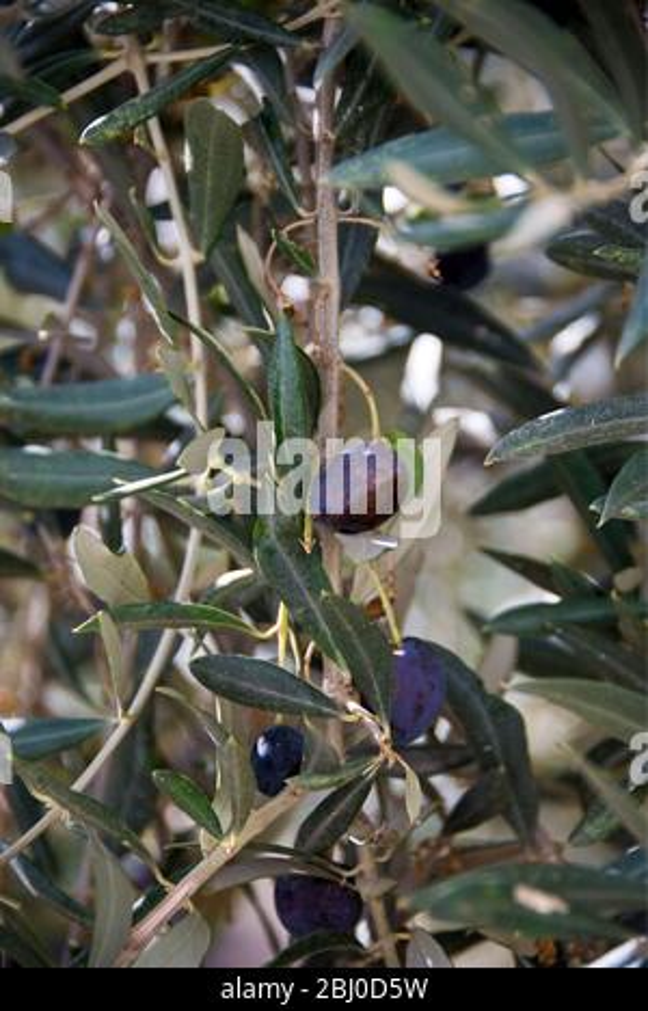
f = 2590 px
Which sits closer to the camera, the narrow elongated leaf at [461, 152] or the thin stem at [327, 322], in this frame?
the narrow elongated leaf
Which sits closer to the camera, the olive twig at [368, 400] or point [480, 342], in this frame?
the olive twig at [368, 400]
what is distance of the ripe dark olive at [415, 692] to the camera
Give it in mm.
553 millimetres
how far away is point [368, 72] from the camera in this shot
Give it in mm.
559 millimetres
Depth reading at point [124, 573]? Give it in mm.
546 millimetres
Please give distance of the thin stem at [327, 322] from the narrow elongated leaf at [461, 152]. Give it in mm.
90 millimetres
distance from camera to point [392, 482]? Give it in mm.
529 millimetres
Roughly how far is the olive twig at [368, 400] from point [124, 573] in the actual scene? Give it in mm.
65 millimetres
